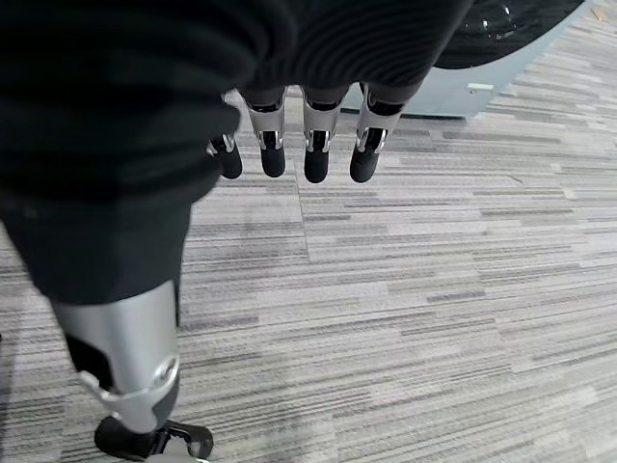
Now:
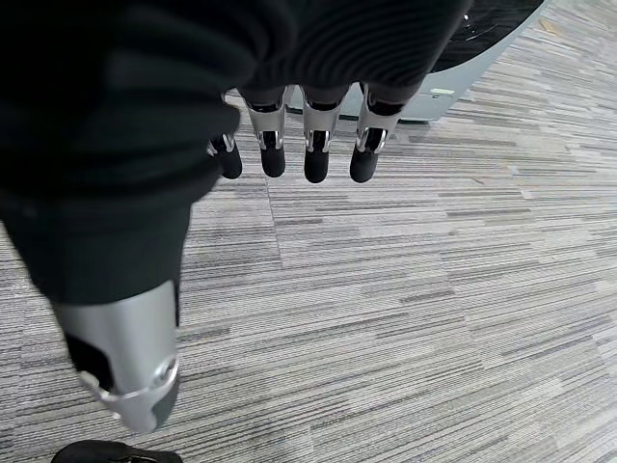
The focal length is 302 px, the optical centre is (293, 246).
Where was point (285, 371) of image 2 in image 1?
[310, 361]
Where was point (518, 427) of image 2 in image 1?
[545, 433]
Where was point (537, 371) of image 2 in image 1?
[570, 378]
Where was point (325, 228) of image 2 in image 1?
[353, 224]
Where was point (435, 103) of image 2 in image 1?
[472, 98]
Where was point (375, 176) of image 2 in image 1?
[406, 172]
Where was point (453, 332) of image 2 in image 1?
[482, 333]
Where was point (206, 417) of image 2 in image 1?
[235, 397]
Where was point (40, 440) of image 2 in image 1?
[88, 408]
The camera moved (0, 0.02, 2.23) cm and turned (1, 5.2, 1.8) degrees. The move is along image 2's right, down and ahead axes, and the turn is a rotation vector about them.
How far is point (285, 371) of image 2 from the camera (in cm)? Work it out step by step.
In image 1: (310, 361)
Lens distortion: small
Corrected for the turn = (310, 361) rotated by (-1, -5.2, -1.8) degrees = (286, 367)
Shift in y = 367 - 371 = -4 px, too small to triangulate
Estimated depth ~ 59.4 cm
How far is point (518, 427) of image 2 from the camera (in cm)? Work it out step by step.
In image 1: (545, 433)
Lens distortion: small
Corrected for the turn = (545, 433) rotated by (-1, -5.2, -1.8) degrees = (509, 420)
Shift in x = 509 - 518 = -9 px, too small to triangulate
Estimated depth ~ 70.5 cm
